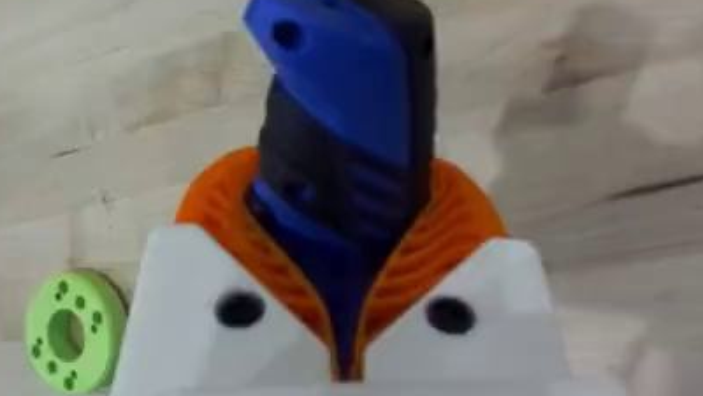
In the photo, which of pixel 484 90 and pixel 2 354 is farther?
pixel 2 354

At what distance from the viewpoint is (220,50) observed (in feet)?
1.455

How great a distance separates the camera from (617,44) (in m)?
0.347

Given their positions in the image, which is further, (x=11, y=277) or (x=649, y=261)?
(x=11, y=277)

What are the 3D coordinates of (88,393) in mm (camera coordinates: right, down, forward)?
(-203, 150, 501)

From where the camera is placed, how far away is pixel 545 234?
1.214 ft

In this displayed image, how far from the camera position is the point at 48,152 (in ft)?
1.676

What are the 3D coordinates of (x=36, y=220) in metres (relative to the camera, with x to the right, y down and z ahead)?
(-0.258, 0.019, 0.518)

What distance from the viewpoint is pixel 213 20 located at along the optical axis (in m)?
0.445

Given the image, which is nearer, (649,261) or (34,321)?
(649,261)

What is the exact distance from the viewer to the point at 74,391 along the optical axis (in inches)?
18.37

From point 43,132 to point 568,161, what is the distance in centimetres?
40.2

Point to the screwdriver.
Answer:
(343, 99)

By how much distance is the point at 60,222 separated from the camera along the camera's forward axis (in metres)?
0.509

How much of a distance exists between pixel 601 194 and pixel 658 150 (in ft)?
0.119

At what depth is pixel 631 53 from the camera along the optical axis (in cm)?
34.5

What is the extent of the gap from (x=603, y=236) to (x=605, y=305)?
0.037m

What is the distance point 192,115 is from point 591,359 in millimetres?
300
